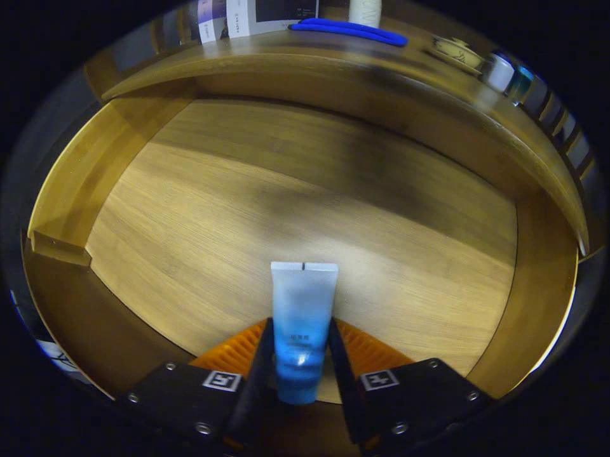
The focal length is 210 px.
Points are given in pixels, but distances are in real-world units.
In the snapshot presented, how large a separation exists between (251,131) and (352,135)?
105mm

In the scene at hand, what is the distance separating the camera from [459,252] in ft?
0.493

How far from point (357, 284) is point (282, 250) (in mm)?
62

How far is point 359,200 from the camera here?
0.542ft

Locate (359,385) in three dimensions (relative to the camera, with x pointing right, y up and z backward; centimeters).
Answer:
(2.3, -7.3, -5.9)

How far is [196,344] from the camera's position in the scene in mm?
124

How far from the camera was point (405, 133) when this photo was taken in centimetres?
18.5

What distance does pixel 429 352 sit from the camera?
4.80 inches

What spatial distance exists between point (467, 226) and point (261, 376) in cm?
21.7

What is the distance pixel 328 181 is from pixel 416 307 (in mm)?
139

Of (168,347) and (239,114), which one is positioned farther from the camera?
(239,114)

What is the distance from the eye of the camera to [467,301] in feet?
0.443

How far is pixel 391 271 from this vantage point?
146 millimetres

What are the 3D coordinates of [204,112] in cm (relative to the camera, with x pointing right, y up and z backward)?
(-13.0, 17.7, -20.8)

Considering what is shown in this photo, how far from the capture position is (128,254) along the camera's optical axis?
0.147 metres

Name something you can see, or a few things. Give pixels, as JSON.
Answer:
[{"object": "open wooden drawer", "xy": [79, 177]}, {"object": "white cup", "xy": [500, 71]}]

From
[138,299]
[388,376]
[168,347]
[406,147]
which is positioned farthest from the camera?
[406,147]

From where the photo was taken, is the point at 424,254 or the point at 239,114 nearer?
the point at 424,254
